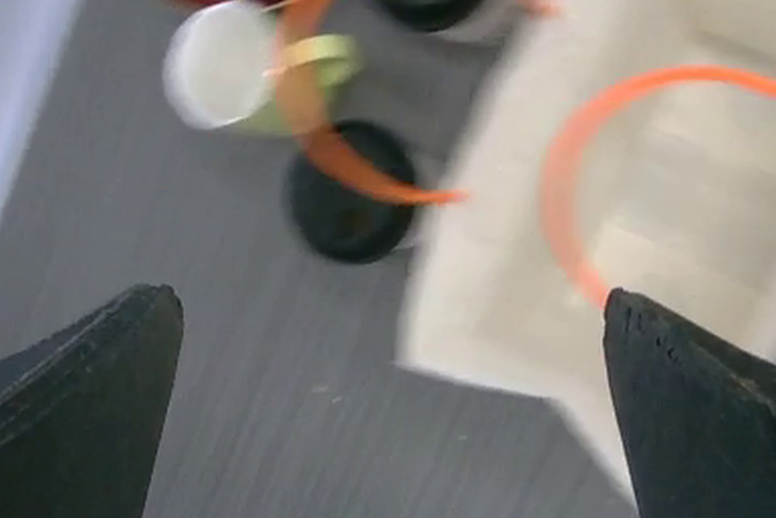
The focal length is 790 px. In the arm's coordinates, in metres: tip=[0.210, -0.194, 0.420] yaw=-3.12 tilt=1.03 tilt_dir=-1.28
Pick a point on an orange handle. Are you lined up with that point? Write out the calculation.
Orange handle: at (299, 97)
Going straight down, the gripper lands at: (640, 281)
Offset right in the picture ≈ -0.216 m
Offset up in the picture ≈ 0.128 m
Picture right, in the arm's axes = (cos(yaw), sin(yaw)) = (cos(-3.12), sin(-3.12)) = (-1.000, -0.022)
Picture up, in the arm's axes = (-sin(yaw), cos(yaw)) = (0.022, -1.000)
Move = offset right × picture right + offset up × picture up = -0.216 × (-1.000, -0.022) + 0.128 × (0.022, -1.000) = (0.219, -0.123) m
Target = tip + move = (0.210, -0.194) + (0.219, -0.123) = (0.429, -0.317) m
Distance to move = √(0.219² + (-0.123)²) = 0.251 m
Lined up (within 0.02 m)? 0.251 ≥ 0.02, so no
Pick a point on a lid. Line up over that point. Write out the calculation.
Lid: at (353, 228)
Going straight down, the gripper lands at: (640, 281)
Offset right in the picture ≈ -0.147 m
Offset up in the picture ≈ 0.032 m
Picture right, in the arm's axes = (cos(yaw), sin(yaw)) = (cos(-3.12), sin(-3.12)) = (-1.000, -0.022)
Picture up, in the arm's axes = (-sin(yaw), cos(yaw)) = (0.022, -1.000)
Move = offset right × picture right + offset up × picture up = -0.147 × (-1.000, -0.022) + 0.032 × (0.022, -1.000) = (0.148, -0.029) m
Target = tip + move = (0.210, -0.194) + (0.148, -0.029) = (0.358, -0.223) m
Distance to move = √(0.148² + (-0.029)²) = 0.151 m
Already lined up (within 0.02 m)? 0.151 ≥ 0.02, so no
